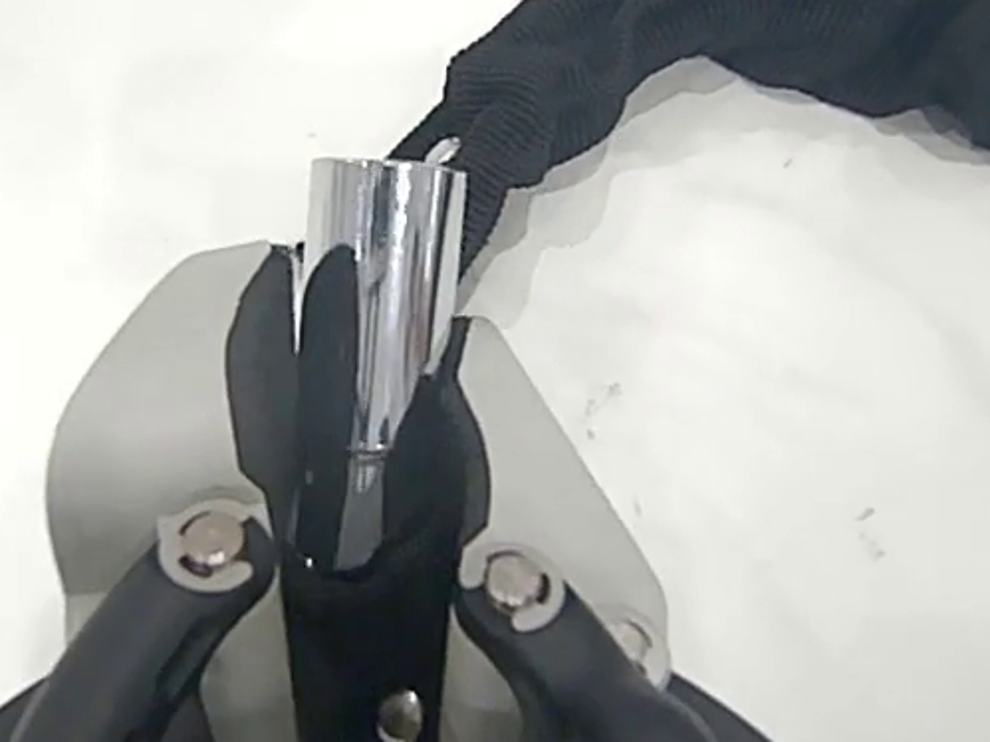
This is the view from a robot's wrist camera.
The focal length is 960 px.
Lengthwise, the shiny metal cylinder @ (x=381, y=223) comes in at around 5 cm.
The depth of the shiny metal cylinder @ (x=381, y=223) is 12 cm.
